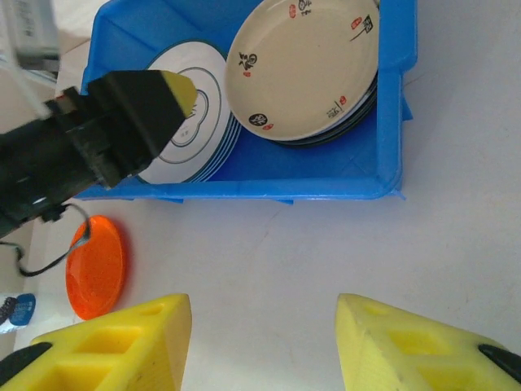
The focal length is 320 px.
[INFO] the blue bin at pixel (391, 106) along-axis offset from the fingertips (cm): 12
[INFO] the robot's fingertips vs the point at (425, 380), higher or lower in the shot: higher
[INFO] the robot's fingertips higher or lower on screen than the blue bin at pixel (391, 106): lower
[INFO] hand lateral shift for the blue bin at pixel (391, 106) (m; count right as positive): 0.07
